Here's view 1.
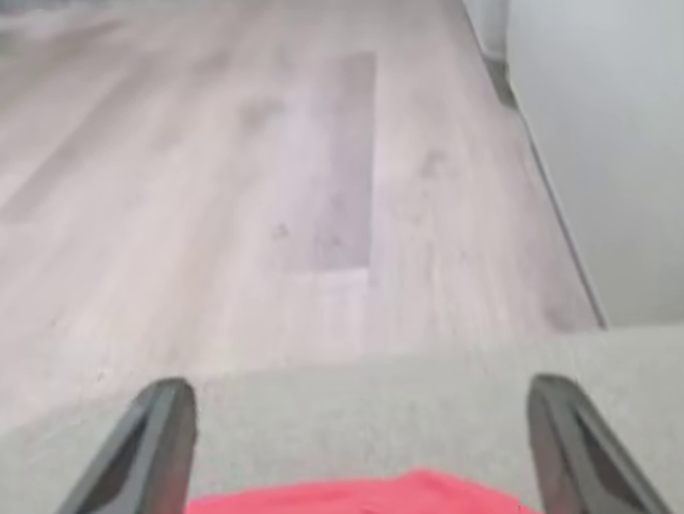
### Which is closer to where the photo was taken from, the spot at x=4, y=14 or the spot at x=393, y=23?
The spot at x=393, y=23.

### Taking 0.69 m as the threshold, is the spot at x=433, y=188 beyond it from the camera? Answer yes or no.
Yes.

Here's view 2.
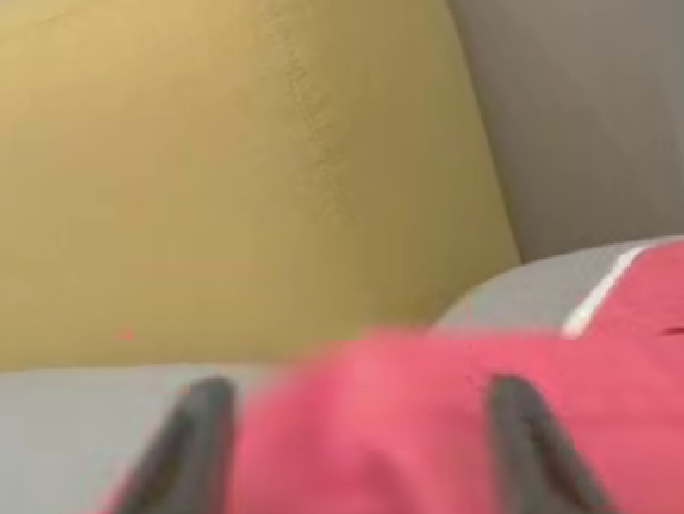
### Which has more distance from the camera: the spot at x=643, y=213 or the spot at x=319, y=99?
The spot at x=643, y=213.

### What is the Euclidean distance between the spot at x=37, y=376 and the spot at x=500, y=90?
~0.54 m.

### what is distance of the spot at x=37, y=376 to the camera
~0.82 m.

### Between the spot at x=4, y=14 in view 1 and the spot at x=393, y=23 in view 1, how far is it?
~1.92 m.

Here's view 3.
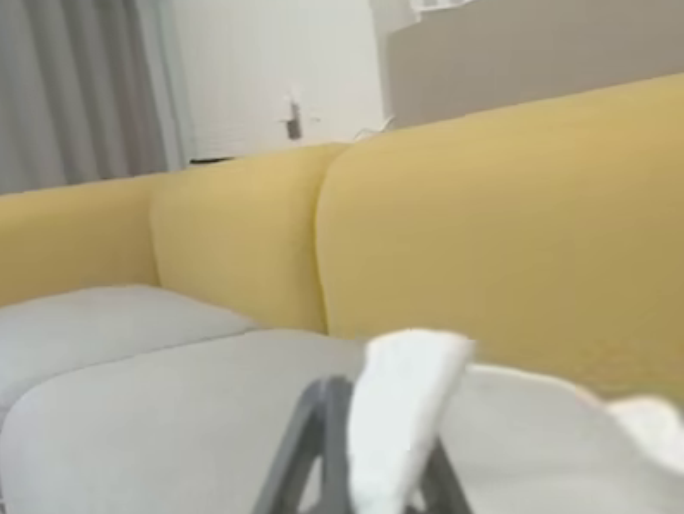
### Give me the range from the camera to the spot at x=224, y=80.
~2.72 m.

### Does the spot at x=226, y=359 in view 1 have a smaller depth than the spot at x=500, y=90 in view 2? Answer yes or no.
No.

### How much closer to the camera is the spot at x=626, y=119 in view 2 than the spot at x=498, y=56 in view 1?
0.89 m.

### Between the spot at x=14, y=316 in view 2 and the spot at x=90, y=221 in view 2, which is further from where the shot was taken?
The spot at x=14, y=316 in view 2.

